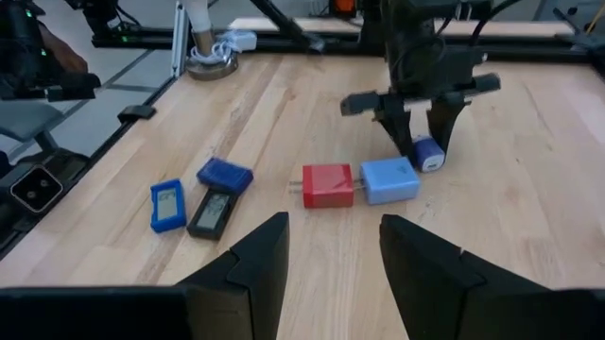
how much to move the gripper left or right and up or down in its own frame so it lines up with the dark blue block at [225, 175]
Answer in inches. Left by 4.2 in; down by 3.0 in
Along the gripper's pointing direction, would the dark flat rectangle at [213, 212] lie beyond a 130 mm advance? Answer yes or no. Yes
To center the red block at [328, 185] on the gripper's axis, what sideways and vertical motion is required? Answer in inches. Right by 0.6 in; down by 2.9 in
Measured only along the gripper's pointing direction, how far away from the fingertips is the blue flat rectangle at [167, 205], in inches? About 8.5 in
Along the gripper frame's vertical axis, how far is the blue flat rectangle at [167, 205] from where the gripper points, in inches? Down by 4.0 in
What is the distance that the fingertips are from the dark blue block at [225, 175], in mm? About 281 mm
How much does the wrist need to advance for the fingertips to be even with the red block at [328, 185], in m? About 0.211 m
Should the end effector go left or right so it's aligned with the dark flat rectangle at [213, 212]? Left
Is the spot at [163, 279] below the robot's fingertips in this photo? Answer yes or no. Yes
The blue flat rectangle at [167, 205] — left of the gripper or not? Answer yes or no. Yes
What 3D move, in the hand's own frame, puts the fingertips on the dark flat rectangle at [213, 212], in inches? Left by 4.4 in; down by 4.1 in; forward by 7.9 in
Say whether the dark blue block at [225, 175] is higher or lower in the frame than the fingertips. Higher
